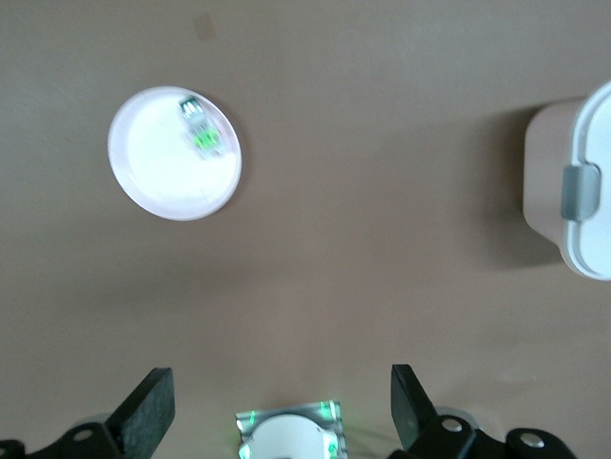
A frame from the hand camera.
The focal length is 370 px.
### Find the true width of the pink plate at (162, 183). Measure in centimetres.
Around 19.0 cm.

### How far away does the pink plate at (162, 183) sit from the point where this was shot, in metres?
Around 0.550 m.

